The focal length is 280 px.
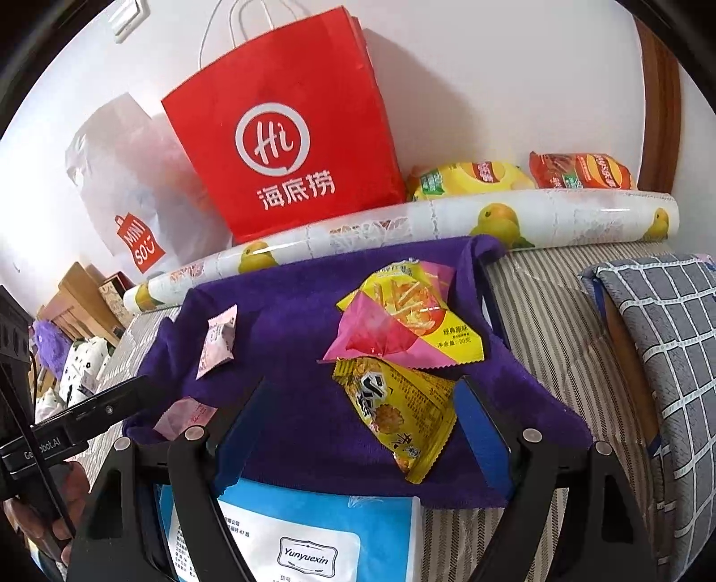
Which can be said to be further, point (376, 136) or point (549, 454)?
point (376, 136)

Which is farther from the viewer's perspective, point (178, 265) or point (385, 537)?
point (178, 265)

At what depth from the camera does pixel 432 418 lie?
0.144m

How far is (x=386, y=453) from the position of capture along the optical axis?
0.510ft

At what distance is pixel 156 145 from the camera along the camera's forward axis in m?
0.244

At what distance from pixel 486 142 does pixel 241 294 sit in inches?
14.85

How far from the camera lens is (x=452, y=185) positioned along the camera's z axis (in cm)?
28.5

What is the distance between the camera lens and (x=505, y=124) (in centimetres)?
28.2

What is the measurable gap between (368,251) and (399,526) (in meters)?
0.221

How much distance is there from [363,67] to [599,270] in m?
0.267

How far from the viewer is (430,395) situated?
0.480ft

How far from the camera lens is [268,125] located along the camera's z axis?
0.724ft

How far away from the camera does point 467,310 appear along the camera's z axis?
0.643 ft

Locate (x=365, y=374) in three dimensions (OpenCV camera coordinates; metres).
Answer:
(0.001, 0.034, 0.134)

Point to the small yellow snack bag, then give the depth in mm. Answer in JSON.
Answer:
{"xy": [398, 421], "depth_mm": 134}

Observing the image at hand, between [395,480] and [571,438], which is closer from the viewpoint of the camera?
[571,438]

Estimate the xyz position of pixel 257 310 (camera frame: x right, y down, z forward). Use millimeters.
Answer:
(-115, 6, 285)

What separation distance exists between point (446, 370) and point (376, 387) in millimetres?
62
